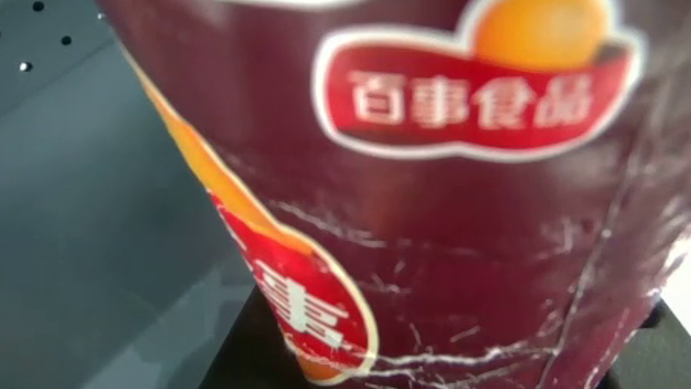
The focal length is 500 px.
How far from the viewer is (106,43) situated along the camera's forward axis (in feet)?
1.015

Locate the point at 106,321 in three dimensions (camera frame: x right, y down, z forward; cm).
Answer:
(-11.3, 6.0, 24.9)

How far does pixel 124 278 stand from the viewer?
0.847ft

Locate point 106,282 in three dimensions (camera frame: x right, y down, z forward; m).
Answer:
(-0.117, 0.044, 0.258)

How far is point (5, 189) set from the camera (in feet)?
0.908

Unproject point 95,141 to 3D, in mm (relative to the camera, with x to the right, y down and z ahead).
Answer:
(-138, -29, 291)

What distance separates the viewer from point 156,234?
26.8 centimetres

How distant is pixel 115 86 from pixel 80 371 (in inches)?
6.29

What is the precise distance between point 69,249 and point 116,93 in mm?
95

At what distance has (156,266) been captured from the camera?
0.850 feet

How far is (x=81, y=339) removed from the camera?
0.805 ft

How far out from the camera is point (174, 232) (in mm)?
267

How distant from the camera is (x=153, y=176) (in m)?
0.284

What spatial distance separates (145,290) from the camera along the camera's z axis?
0.832 ft
